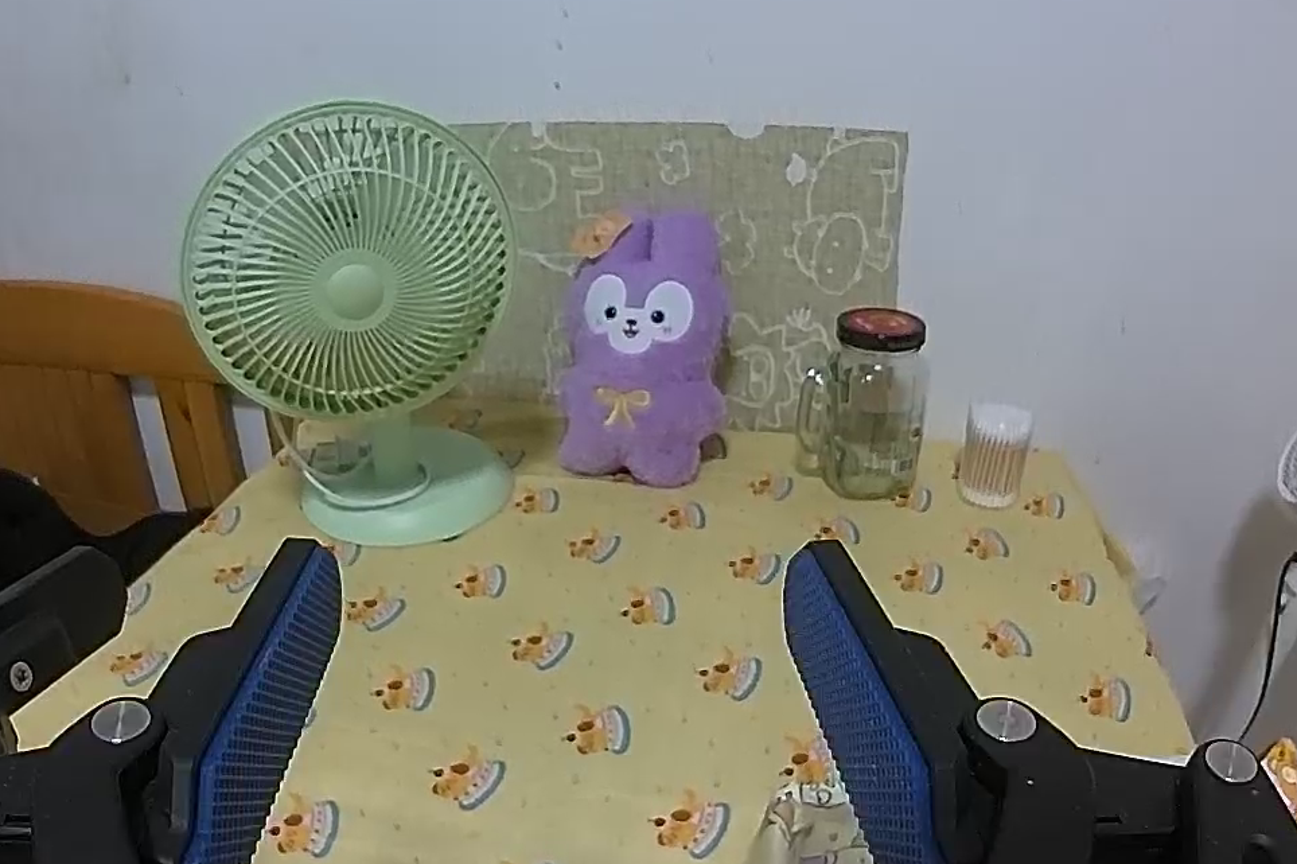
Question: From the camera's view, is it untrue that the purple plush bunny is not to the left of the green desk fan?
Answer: no

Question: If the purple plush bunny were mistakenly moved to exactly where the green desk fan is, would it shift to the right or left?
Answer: left

